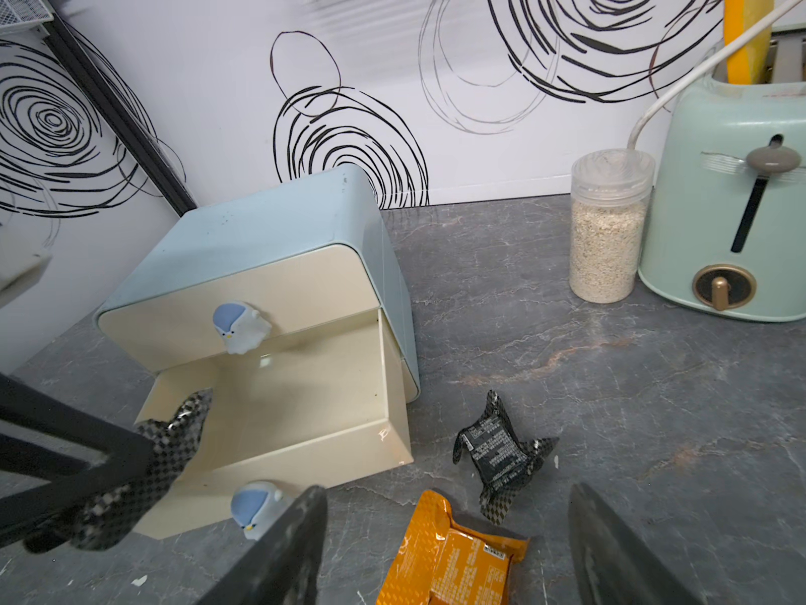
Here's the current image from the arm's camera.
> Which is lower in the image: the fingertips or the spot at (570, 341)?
The fingertips are lower in the image.
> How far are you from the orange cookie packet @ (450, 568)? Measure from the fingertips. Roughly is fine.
Around 6 in to the orange cookie packet @ (450, 568).
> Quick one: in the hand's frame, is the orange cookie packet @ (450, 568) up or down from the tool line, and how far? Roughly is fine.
In the gripper frame, the vertical correction needed to align with the orange cookie packet @ (450, 568) is 5 in down.
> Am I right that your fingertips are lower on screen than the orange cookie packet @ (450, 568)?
No.
